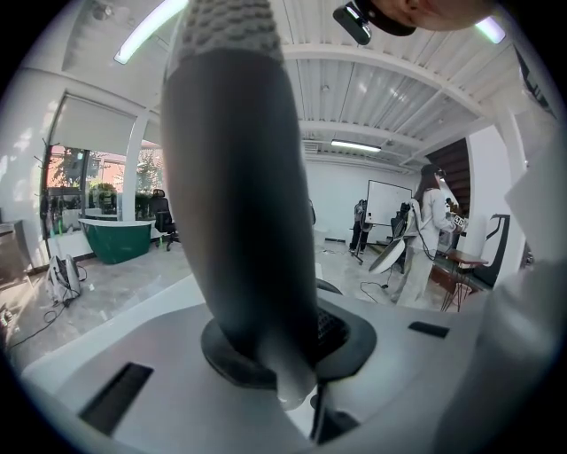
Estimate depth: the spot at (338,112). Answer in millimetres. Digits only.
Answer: 1976
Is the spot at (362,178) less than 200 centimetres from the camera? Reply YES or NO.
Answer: NO
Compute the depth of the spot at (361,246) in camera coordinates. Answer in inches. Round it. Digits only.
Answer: 114
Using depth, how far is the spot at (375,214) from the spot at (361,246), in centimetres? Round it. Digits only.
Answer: 86
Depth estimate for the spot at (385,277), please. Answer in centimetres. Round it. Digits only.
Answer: 185
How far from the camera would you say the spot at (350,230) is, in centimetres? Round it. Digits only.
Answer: 386
